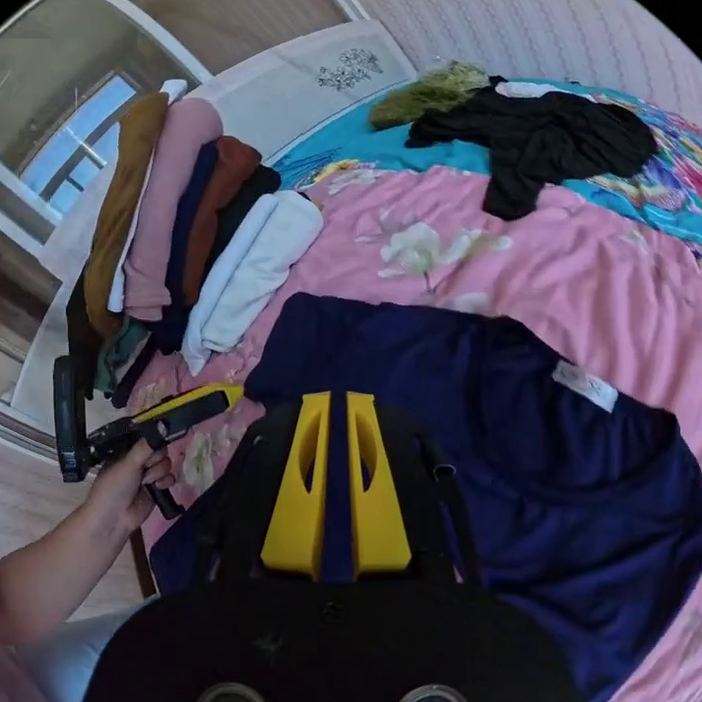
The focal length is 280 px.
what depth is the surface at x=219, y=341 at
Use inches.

15.8in, roughly.

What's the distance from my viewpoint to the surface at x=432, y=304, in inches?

Looks like 11.3in.

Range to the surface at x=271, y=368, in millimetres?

That's 328mm.

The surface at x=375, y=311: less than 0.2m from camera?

no

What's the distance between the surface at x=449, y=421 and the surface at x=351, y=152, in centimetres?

Roughly 81.1cm.

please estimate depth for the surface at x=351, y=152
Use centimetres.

71.1cm, roughly.

